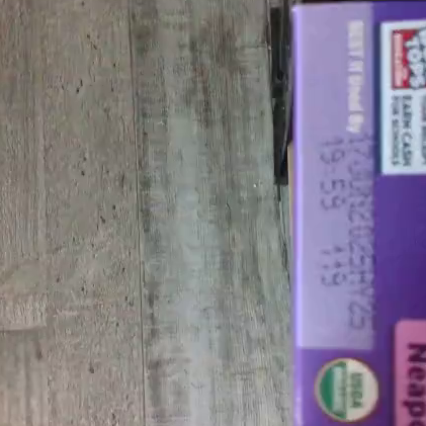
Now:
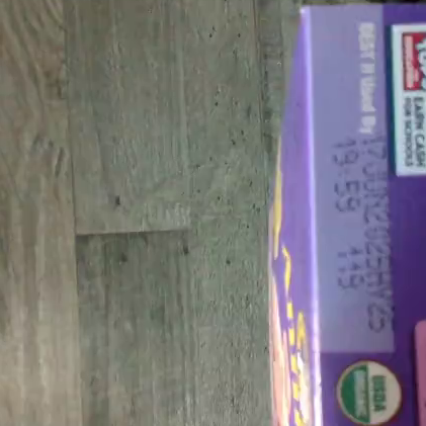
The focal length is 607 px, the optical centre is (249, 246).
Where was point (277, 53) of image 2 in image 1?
[159, 110]
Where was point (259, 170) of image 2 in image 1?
[134, 254]
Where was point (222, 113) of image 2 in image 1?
[89, 184]
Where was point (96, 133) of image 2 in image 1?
out of view
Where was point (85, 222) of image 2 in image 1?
out of view
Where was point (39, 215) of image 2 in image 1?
out of view
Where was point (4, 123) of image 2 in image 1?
out of view
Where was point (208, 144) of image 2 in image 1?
[72, 222]
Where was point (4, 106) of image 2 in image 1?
out of view
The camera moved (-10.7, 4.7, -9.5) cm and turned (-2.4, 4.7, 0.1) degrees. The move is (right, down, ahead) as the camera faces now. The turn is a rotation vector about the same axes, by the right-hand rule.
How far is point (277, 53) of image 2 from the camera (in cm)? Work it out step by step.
Match in image 1: (159, 110)
Lens distortion: small
With the camera's turn undone = (159, 110) rotated by (2.4, -4.7, -0.1) degrees = (106, 81)
Disparity in x = 106 − 277 = -171 px
Pixels from centre = 106 − 249 = -143 px
Depth = (focal length × move right − pixels from centre × move ahead) / disparity = (607 × (-10.7) − (-143) × (-9.5)) / (-171) = (-6494.9 − 1358.5) / (-171) = -7853.4 / (-171) = 45.9 cm
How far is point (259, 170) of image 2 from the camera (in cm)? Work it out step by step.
Match in image 1: (134, 254)
Lens distortion: small
With the camera's turn undone = (134, 254) rotated by (2.4, -4.7, -0.1) degrees = (81, 229)
Disparity in x = 81 − 259 = -178 px
Pixels from centre = 81 − 249 = -168 px
Depth = (focal length × move right − pixels from centre × move ahead) / disparity = (607 × (-10.7) − (-168) × (-9.5)) / (-178) = (-6494.9 − 1596) / (-178) = -8090.9 / (-178) = 45.5 cm
